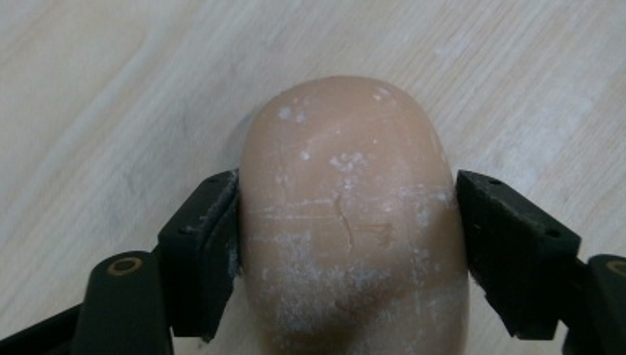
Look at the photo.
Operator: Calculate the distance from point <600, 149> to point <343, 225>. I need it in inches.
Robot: Around 3.8 inches.
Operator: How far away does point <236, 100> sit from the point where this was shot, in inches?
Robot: Roughly 4.3 inches from the viewpoint.
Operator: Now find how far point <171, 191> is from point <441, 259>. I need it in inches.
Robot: Close to 3.1 inches.
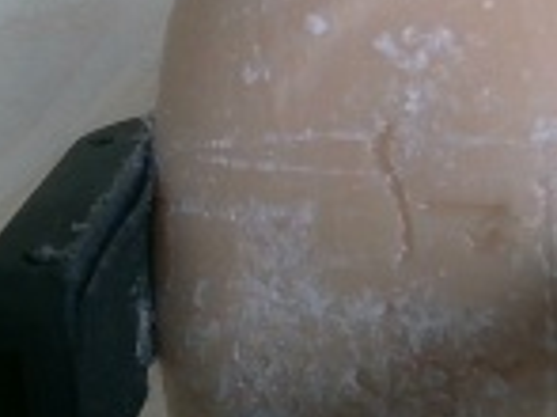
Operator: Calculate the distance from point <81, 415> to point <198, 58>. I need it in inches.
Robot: Around 1.4 inches.
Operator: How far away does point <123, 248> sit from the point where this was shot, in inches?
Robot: Roughly 3.2 inches from the viewpoint.
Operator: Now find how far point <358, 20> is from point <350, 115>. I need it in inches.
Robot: Close to 0.4 inches.
